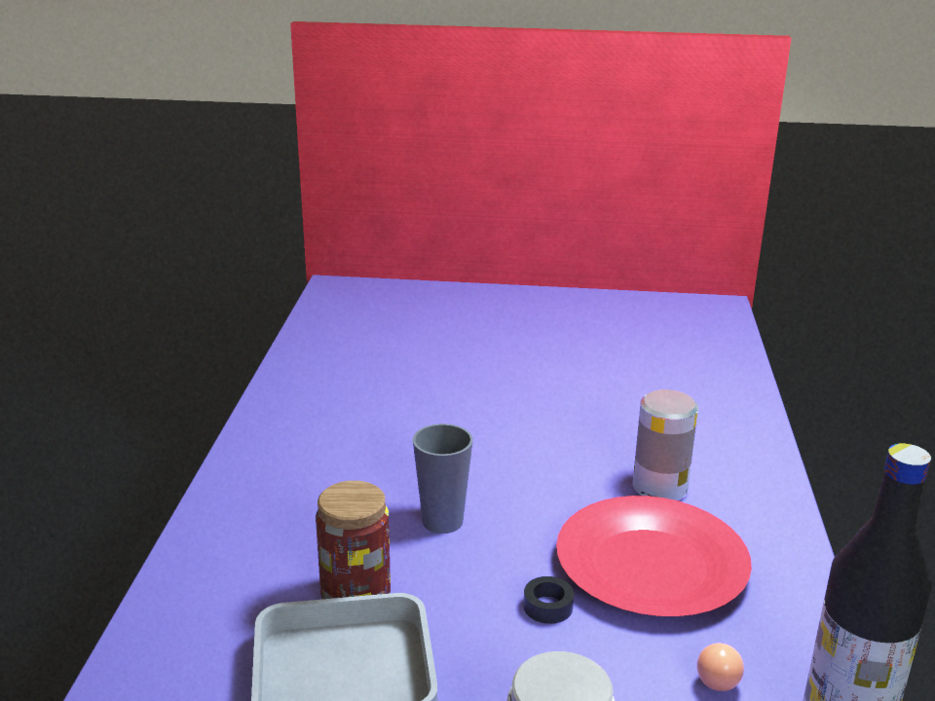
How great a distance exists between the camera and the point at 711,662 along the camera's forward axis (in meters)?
0.971

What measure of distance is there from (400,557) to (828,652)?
0.470m

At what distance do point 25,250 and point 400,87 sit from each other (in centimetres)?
242.5

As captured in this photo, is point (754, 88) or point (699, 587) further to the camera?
point (754, 88)

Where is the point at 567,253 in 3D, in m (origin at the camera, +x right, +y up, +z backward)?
(0.169, 0.164, -1.793)

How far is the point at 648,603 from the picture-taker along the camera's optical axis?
42.59 inches

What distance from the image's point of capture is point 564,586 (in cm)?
109.0

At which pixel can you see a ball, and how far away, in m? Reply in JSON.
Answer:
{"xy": [720, 667], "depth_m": 0.966}

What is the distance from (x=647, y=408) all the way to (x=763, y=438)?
25.5 centimetres

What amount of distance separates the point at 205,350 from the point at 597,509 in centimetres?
200.4

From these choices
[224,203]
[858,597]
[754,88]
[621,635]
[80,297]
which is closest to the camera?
[858,597]

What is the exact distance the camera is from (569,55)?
1.645 meters

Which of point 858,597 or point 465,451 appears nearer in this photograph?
point 858,597

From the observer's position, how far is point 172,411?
2699 mm

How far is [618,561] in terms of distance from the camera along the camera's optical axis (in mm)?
1151

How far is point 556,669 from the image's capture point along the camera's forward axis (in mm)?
861

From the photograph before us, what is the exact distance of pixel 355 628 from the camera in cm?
105.4

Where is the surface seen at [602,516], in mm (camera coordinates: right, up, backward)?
(154, -189, -1208)
